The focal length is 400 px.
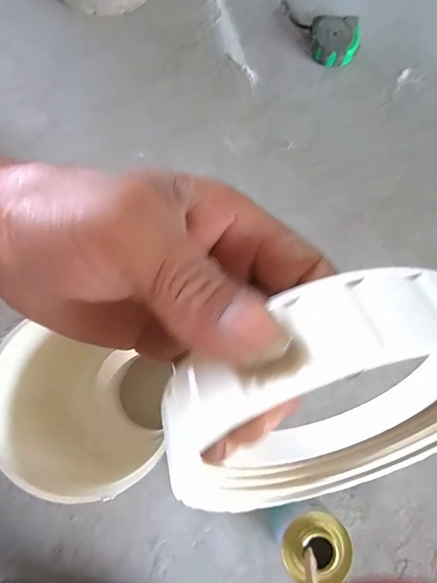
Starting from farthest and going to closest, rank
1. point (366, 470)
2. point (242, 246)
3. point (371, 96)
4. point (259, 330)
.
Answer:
point (371, 96) → point (366, 470) → point (242, 246) → point (259, 330)

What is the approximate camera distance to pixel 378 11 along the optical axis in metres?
0.748

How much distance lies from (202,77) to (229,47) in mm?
88

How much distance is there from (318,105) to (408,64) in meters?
0.185

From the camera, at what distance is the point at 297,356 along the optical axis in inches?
4.27

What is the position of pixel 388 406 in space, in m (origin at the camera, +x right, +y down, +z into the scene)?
(0.087, 0.059, 0.205)

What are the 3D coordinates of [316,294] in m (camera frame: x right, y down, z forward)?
(0.030, 0.001, 0.121)

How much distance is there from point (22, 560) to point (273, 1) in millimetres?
982

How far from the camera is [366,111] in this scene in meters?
0.697

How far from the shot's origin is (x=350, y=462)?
210 millimetres

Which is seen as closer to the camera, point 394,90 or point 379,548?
point 379,548

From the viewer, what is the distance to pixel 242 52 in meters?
0.723

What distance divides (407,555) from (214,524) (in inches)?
10.37

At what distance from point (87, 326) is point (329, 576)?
17.65 inches

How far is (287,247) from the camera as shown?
5.31 inches

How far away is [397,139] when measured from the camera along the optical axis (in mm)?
685

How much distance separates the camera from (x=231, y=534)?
1.794 ft

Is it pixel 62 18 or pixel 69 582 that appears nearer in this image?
pixel 69 582

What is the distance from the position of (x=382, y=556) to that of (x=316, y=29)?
2.707 ft

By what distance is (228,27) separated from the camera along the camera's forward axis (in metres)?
0.727

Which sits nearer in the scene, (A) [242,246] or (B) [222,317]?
(B) [222,317]

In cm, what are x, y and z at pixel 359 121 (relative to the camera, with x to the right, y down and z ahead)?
(24.5, -29.5, 69.5)

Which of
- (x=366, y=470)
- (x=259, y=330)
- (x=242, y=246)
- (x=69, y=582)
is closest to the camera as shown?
(x=259, y=330)
